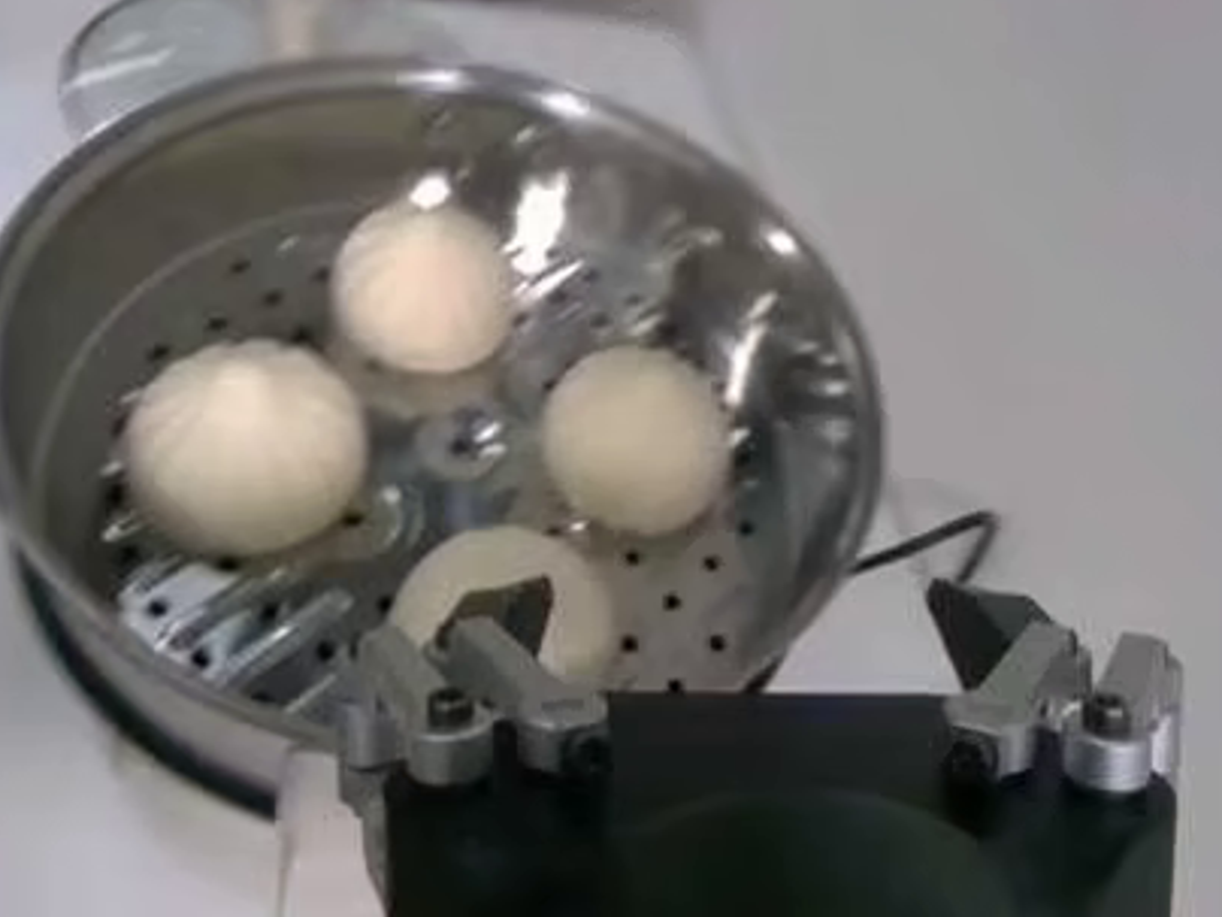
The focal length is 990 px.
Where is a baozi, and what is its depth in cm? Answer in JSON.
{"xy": [246, 443], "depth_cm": 32.2}
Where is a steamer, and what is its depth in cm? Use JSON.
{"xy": [22, 289], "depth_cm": 31.0}
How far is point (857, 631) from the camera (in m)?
0.557
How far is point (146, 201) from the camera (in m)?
0.373
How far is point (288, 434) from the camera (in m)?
0.329
